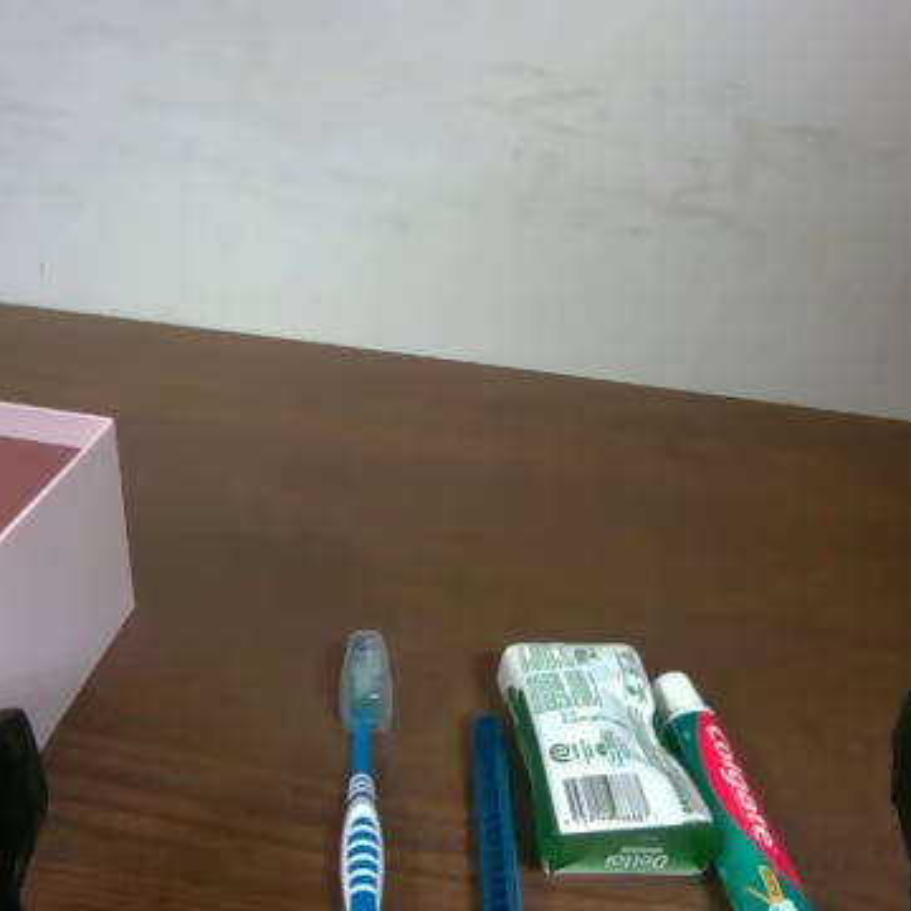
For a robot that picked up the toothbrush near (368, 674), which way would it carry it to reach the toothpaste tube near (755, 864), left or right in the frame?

right

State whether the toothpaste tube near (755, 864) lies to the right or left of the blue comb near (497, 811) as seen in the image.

right

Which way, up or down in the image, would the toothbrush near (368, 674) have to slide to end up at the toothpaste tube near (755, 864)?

down

